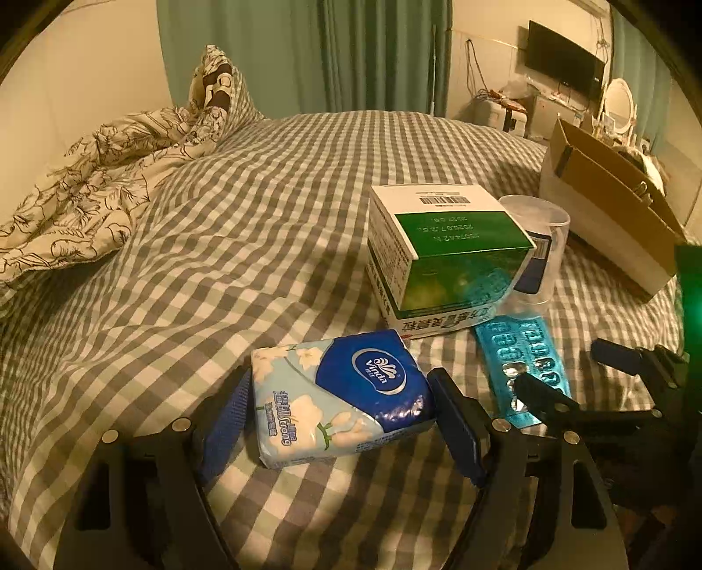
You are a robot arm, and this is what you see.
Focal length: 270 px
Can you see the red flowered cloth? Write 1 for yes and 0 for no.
0

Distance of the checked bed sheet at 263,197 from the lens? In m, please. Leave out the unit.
0.263

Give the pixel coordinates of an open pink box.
No open pink box in this image

